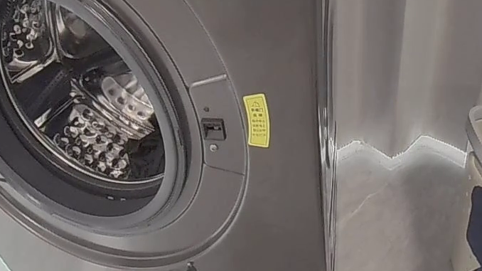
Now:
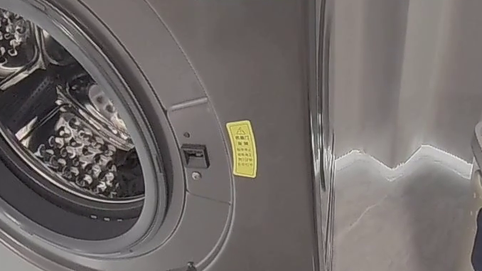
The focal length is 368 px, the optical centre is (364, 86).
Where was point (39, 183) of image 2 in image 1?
[58, 166]
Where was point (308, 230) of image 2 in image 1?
[314, 197]
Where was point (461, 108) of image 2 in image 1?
[457, 99]
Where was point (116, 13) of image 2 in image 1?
out of view
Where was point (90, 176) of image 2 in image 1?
[104, 163]
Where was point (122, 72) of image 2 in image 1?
[148, 52]
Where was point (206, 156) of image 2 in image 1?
[223, 129]
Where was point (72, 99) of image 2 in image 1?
[85, 91]
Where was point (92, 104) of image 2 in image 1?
[105, 95]
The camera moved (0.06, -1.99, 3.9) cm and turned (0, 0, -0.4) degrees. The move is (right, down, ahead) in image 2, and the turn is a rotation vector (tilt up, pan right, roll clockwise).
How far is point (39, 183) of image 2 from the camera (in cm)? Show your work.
Match in image 1: (58, 166)
Lens distortion: too large to triangulate
Depth by eye ≈ 38.6 cm
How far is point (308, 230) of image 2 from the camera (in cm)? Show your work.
Match in image 1: (314, 197)
Lens distortion: too large to triangulate
Depth by eye ≈ 32.4 cm
